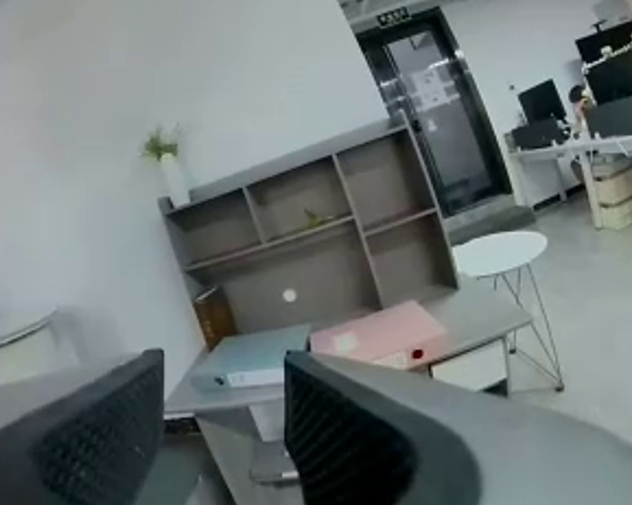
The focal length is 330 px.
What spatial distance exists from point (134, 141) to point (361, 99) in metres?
0.91

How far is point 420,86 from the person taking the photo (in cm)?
360.3

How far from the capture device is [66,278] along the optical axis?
1.27m

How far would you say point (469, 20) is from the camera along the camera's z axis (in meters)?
3.34

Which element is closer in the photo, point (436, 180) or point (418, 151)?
point (418, 151)

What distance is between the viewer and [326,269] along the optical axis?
4.065 feet

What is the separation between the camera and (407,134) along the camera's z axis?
1.03 meters

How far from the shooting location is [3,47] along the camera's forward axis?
101.6cm

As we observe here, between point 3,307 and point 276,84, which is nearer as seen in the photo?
point 276,84

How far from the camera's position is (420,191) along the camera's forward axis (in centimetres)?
114.2

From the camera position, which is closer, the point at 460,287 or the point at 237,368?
the point at 237,368

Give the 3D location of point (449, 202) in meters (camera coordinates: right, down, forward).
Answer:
(1.557, -0.544, 3.855)

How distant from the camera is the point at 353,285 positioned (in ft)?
4.10

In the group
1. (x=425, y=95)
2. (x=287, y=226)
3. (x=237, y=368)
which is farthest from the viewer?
(x=425, y=95)

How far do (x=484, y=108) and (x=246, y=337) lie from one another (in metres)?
3.79

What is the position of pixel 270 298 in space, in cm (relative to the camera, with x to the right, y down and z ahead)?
(-16.9, 17.6, 125.9)

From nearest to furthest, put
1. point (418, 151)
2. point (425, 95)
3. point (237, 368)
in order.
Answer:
point (237, 368), point (418, 151), point (425, 95)

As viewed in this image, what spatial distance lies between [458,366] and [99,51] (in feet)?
5.71

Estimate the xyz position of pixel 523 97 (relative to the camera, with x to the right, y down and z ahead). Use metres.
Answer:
(2.180, -1.448, 3.022)

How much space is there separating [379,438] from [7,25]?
2229 mm

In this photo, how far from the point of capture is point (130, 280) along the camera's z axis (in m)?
1.26

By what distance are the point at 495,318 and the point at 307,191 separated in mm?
708

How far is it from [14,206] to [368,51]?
150.40 inches
